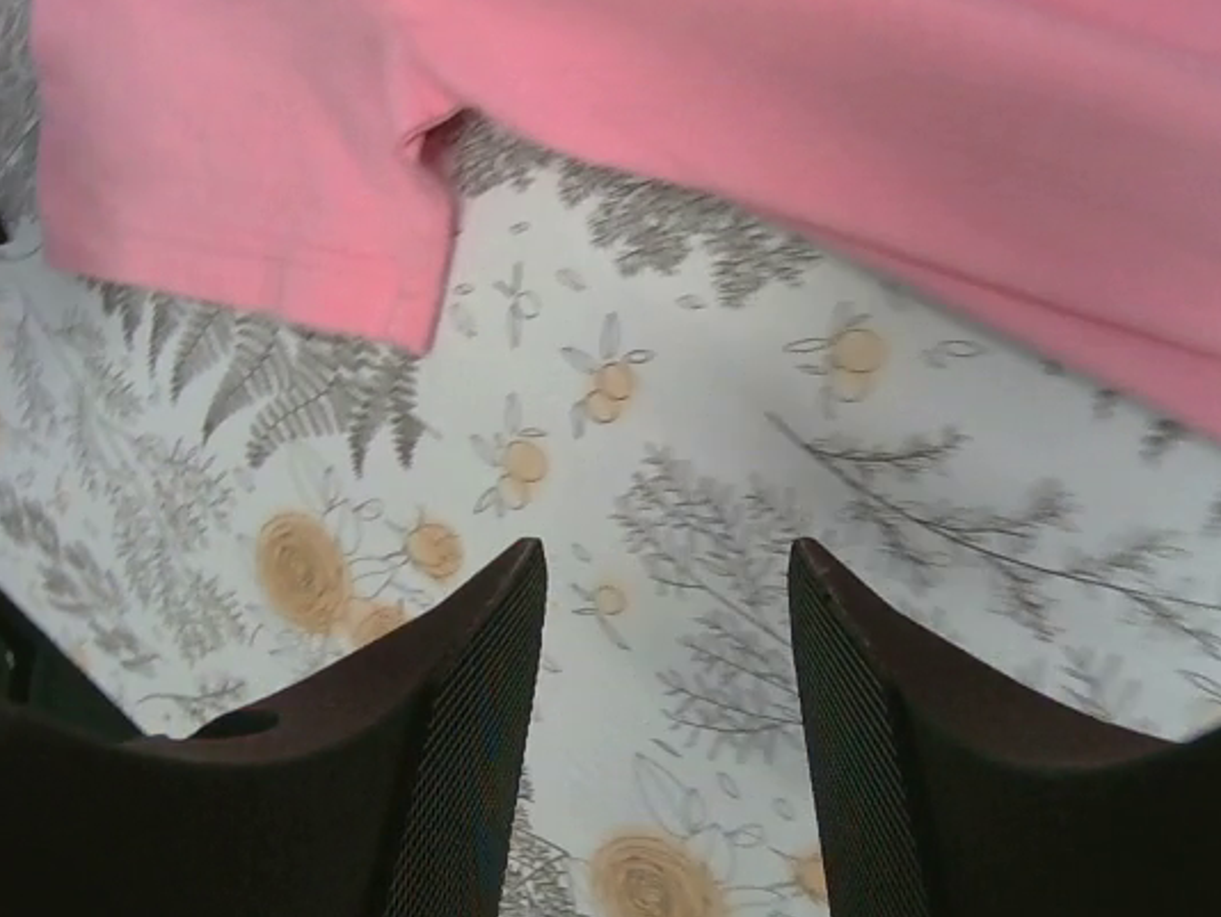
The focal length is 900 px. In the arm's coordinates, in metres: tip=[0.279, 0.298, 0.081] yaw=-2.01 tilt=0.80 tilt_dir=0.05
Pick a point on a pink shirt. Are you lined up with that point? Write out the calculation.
Pink shirt: pixel (1096, 110)
Where the gripper would land if lowered straight down: (794, 477)
Offset right in the picture ≈ 0.058 m
Offset up in the picture ≈ 0.076 m
Picture right, in the arm's axes = (cos(yaw), sin(yaw)) = (cos(-2.01), sin(-2.01)) = (-0.425, -0.905)
Picture up, in the arm's axes = (-sin(yaw), cos(yaw)) = (0.905, -0.425)
Move = offset right × picture right + offset up × picture up = 0.058 × (-0.425, -0.905) + 0.076 × (0.905, -0.425) = (0.044, -0.085) m
New position = tip + move = (0.279, 0.298) + (0.044, -0.085) = (0.323, 0.213) m
Distance to move = √(0.044² + (-0.085)²) = 0.096 m
Lined up (within 0.02 m)? 0.096 ≥ 0.02, so no
